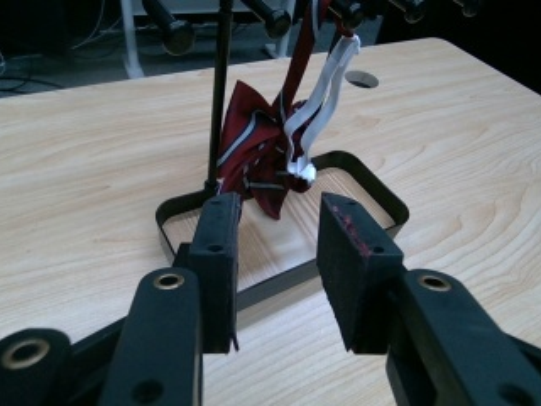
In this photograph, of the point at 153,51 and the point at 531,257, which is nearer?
the point at 531,257

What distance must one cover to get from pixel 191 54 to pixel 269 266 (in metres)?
1.685

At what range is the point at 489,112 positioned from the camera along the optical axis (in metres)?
0.519

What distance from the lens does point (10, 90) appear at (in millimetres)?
1355

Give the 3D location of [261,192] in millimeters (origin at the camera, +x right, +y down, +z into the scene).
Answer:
(-8, -9, 302)

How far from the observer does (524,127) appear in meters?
0.505

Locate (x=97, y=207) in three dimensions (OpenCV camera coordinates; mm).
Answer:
(-150, 4, 305)

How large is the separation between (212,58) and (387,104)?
56.58 inches

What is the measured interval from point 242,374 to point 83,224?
0.573 ft

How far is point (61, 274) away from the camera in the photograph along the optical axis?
25.8 cm

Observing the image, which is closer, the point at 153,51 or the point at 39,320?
the point at 39,320

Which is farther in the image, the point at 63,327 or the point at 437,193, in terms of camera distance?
the point at 437,193

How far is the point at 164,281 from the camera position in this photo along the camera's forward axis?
2.76 inches

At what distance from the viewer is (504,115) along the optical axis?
518mm

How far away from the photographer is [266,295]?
26.7 centimetres

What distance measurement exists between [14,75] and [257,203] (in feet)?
5.302

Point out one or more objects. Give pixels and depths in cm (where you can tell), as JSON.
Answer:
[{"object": "bow tie", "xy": [257, 156]}, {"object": "strap", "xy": [320, 105], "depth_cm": 23.9}]

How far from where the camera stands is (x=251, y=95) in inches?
8.49
